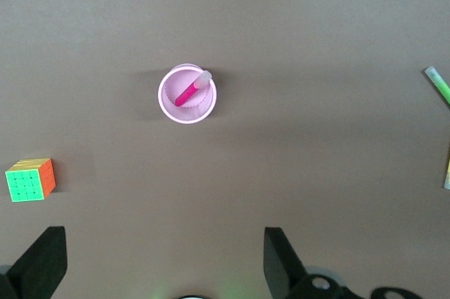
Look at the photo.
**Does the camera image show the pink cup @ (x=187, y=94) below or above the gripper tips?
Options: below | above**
above

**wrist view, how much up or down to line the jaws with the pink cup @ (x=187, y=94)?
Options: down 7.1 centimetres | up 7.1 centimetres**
up 7.1 centimetres

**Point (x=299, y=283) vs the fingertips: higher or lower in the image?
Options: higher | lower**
lower

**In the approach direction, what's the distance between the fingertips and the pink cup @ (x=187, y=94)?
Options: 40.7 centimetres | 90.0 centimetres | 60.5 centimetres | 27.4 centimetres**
40.7 centimetres

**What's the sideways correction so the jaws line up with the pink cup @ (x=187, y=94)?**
Right 1.0 centimetres

